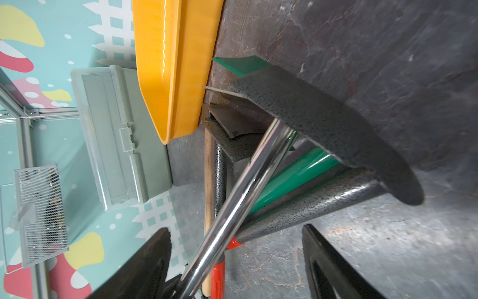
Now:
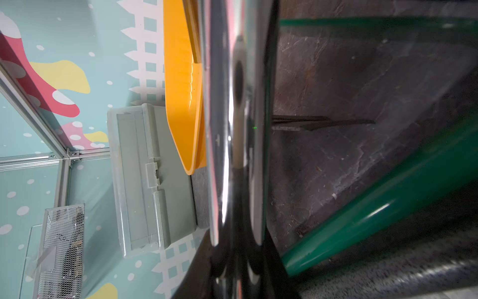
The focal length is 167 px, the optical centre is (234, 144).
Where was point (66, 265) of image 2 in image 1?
[48, 219]
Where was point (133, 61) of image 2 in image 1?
[95, 14]
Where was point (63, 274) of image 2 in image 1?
[47, 226]
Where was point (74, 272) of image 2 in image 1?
[58, 224]
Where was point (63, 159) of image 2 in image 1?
[20, 118]
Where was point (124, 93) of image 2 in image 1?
[87, 50]
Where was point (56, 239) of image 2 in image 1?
[32, 197]
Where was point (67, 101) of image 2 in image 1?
[16, 54]
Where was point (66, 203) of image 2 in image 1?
[34, 164]
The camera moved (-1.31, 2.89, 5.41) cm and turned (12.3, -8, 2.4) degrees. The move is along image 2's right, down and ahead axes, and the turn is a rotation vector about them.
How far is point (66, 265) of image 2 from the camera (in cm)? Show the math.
Match in image 1: (48, 219)
Lens distortion: small, but non-square pixels can throw off triangulation
Depth ≈ 44.3 cm
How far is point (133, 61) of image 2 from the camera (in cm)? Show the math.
Match in image 1: (95, 14)
Lens distortion: small, but non-square pixels can throw off triangulation
Depth ≈ 50.3 cm
